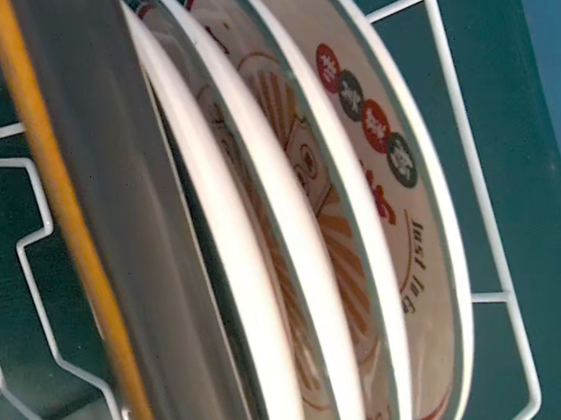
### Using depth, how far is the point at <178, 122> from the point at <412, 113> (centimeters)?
I get 6.3 cm.

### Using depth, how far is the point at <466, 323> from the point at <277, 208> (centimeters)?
I get 6.2 cm.

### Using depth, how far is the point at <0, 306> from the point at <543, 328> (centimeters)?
I get 47.9 cm.

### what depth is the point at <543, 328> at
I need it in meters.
Maybe 0.552 m.

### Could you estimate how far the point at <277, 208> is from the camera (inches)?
Roughly 5.4 in.

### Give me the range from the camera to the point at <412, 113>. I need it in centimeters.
Maybe 15.5 cm.

